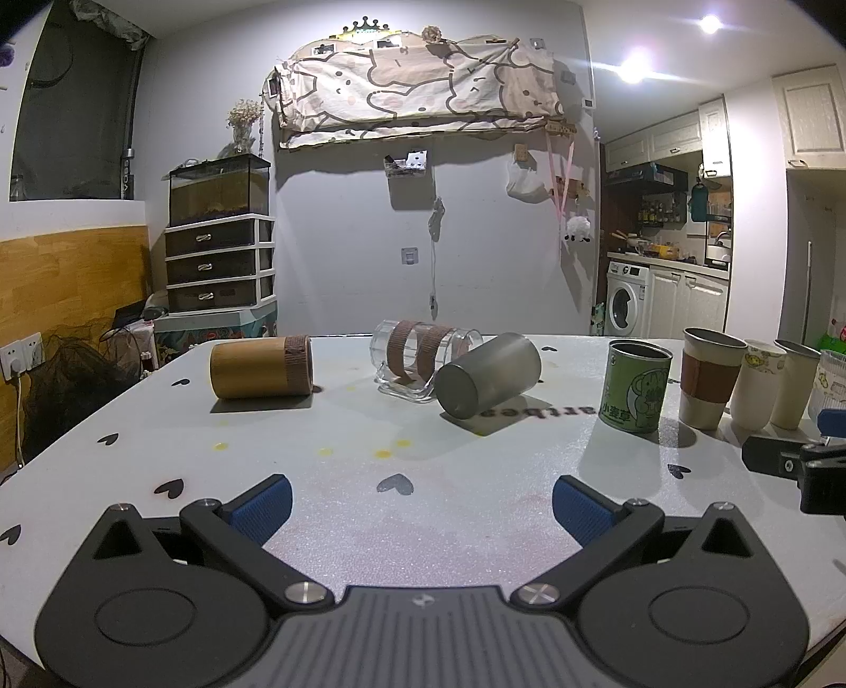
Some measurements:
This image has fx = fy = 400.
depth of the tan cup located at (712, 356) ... 0.328 meters.
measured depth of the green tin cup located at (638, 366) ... 0.346 meters.
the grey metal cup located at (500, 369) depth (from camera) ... 0.401 meters.
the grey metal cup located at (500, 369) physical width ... 0.061 meters.
